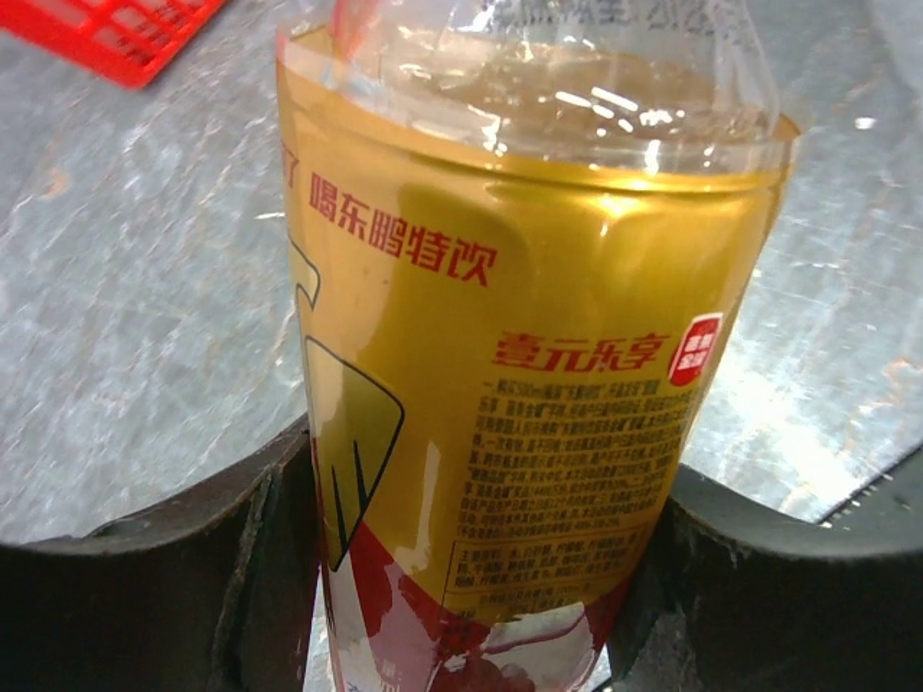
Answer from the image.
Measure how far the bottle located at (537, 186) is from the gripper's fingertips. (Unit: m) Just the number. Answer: 0.103
